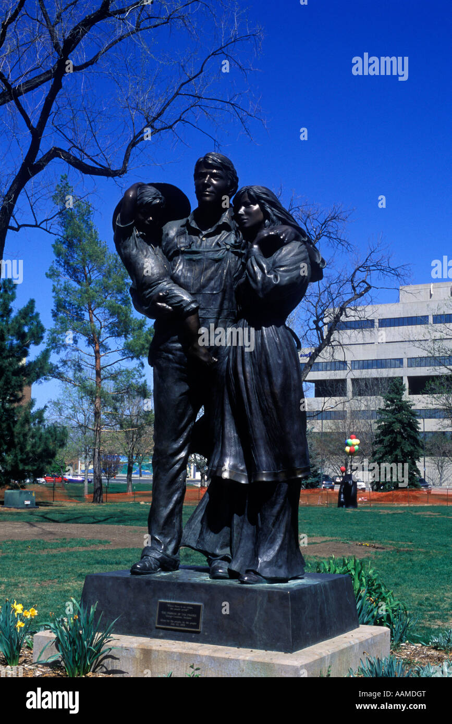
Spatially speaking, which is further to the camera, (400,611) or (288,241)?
(400,611)

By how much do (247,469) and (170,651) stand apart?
1.13 m

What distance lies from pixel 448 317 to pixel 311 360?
40550 millimetres

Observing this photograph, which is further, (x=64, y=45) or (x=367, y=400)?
(x=367, y=400)

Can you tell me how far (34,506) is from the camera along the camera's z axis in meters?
25.6

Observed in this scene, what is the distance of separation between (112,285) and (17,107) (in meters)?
15.8

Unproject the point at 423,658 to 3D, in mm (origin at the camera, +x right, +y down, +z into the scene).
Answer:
(1491, 2240, 5570)

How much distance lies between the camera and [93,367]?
1218 inches

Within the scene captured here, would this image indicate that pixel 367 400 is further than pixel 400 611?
Yes

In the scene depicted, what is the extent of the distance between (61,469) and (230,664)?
52212 millimetres

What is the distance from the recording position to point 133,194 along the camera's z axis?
484 centimetres

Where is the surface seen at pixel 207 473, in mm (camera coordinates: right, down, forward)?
(-111, 679, 4504)

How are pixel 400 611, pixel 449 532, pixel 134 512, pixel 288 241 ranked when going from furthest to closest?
pixel 134 512, pixel 449 532, pixel 400 611, pixel 288 241

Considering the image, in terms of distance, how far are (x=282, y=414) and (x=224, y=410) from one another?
16.4 inches

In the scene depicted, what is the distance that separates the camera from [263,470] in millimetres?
4387

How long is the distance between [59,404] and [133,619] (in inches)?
1125

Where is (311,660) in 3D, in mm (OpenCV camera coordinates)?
(439, 1534, 3787)

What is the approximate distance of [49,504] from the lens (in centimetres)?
2797

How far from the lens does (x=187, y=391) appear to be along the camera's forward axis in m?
4.79

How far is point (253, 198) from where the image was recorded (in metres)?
4.88

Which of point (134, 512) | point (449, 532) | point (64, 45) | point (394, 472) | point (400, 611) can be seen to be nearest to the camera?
point (400, 611)

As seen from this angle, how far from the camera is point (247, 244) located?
499cm

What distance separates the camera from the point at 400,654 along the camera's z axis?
224 inches
